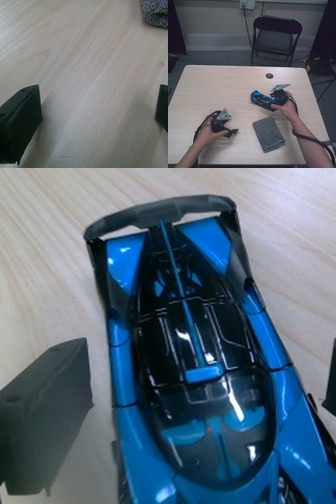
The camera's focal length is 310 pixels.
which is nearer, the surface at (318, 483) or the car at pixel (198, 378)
the surface at (318, 483)
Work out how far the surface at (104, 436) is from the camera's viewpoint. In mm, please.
around 122 millimetres
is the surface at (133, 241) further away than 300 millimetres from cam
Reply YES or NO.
NO
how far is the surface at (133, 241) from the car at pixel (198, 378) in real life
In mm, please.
around 64 millimetres
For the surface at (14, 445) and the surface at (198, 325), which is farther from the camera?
the surface at (198, 325)
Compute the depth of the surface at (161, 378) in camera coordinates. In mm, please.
around 102 millimetres
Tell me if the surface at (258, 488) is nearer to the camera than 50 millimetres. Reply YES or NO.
NO
